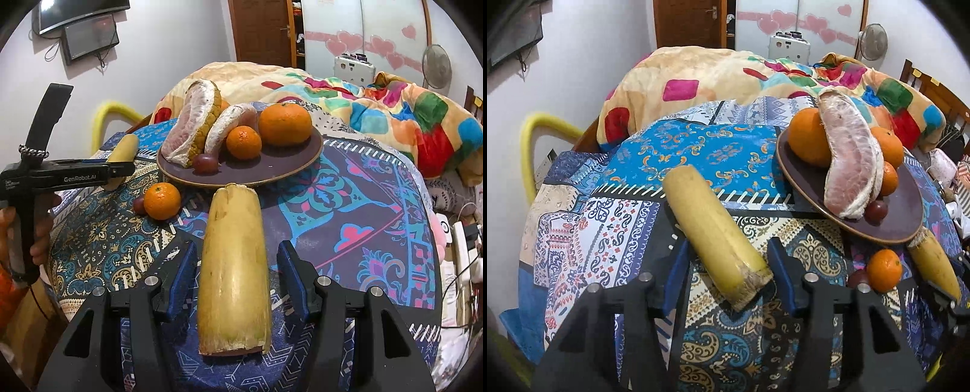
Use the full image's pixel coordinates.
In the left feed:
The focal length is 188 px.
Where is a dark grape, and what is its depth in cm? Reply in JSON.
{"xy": [205, 163], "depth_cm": 17.6}
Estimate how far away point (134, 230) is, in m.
0.15
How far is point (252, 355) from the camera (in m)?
0.08
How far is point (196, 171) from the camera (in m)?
0.19
